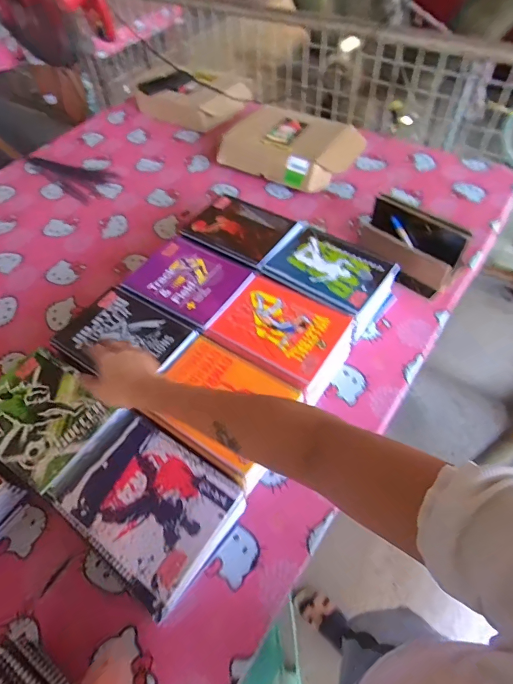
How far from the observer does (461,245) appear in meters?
0.755

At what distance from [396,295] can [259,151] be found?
0.574m

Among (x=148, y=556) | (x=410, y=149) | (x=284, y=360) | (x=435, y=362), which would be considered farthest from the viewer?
(x=435, y=362)

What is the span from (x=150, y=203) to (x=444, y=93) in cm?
88.8

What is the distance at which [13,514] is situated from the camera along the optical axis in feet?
1.970

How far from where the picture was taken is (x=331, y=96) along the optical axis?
1250 mm

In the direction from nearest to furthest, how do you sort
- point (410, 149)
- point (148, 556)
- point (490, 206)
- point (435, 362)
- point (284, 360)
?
point (148, 556)
point (284, 360)
point (490, 206)
point (410, 149)
point (435, 362)

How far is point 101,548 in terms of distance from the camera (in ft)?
1.628

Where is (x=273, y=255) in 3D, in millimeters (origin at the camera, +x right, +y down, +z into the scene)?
(33, -163, 758)

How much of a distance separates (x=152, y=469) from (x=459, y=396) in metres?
1.451

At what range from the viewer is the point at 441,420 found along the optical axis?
5.254 ft

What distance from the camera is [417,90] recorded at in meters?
1.112

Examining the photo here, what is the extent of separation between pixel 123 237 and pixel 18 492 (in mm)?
613

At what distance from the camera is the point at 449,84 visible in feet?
3.672

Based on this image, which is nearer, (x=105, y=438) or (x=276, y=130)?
(x=105, y=438)

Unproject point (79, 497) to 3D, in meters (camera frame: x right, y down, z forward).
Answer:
(-0.233, 0.205, 0.529)

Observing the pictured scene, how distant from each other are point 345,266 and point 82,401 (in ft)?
1.688

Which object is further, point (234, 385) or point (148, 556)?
point (234, 385)

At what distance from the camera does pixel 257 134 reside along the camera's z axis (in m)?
1.060

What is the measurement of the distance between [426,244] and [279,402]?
1.827 ft

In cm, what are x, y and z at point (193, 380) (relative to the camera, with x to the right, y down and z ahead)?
(-9.7, 5.9, 62.1)

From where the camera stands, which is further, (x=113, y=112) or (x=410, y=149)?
(x=113, y=112)

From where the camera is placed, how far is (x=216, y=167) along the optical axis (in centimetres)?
110.2
